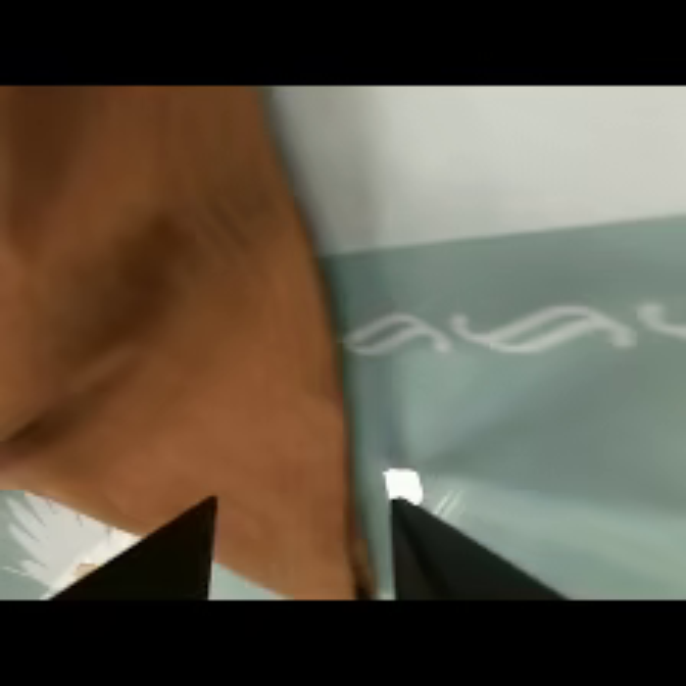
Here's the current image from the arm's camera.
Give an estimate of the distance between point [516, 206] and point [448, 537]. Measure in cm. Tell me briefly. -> ~7.7 cm
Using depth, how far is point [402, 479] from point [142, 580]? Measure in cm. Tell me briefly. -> About 7.4 cm.
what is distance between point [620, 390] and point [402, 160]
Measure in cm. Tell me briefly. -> ~6.2 cm
